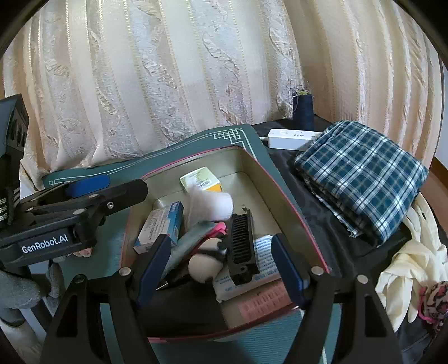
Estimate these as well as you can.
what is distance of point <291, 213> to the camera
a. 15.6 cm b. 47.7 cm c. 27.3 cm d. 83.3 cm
a

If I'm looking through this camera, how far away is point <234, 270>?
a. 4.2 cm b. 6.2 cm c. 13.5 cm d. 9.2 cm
c

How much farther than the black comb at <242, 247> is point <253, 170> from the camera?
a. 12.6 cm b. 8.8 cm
b

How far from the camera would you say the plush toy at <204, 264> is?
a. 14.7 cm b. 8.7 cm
a

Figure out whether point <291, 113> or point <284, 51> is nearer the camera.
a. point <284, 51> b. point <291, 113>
a

